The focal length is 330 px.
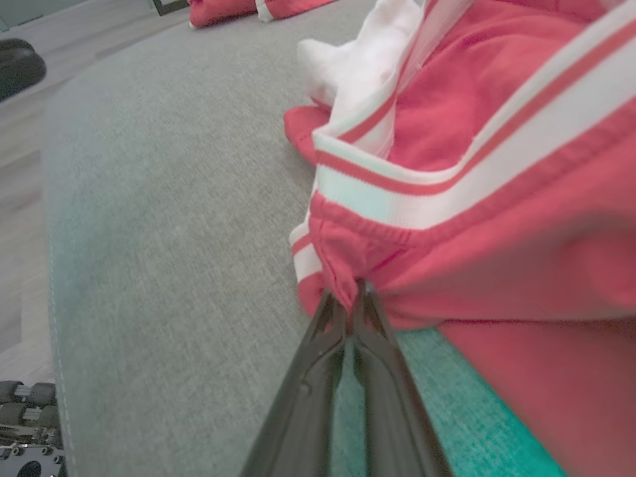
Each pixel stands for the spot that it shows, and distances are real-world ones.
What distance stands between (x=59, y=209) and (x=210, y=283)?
5.37 inches

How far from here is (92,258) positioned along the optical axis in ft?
0.55

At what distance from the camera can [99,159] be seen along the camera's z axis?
0.744 ft

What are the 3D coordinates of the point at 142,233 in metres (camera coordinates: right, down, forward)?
(-0.086, -0.002, 0.168)

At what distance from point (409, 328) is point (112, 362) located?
0.11m

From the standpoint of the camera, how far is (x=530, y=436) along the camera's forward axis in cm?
7.0

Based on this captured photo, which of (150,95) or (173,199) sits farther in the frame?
(150,95)

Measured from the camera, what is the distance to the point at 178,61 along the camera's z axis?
0.984 ft

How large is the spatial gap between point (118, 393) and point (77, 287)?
6.7 centimetres

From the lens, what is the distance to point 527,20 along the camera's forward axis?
127mm

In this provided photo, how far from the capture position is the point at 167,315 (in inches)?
5.22

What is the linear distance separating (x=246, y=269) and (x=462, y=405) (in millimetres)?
91

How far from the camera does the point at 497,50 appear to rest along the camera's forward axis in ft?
0.39

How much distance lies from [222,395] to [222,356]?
0.01 m

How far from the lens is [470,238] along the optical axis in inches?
3.16

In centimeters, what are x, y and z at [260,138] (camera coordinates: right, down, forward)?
(-3.1, -5.4, 18.6)

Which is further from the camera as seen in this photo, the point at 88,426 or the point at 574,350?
the point at 88,426

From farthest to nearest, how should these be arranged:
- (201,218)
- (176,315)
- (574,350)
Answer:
(201,218)
(176,315)
(574,350)

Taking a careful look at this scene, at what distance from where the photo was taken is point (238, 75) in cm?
24.6

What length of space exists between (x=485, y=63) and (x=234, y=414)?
15.0 centimetres

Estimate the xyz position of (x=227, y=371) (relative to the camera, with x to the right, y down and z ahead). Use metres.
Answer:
(-0.030, 0.045, 0.109)

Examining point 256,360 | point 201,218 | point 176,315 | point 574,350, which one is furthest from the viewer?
point 201,218

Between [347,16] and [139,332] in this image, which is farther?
[347,16]
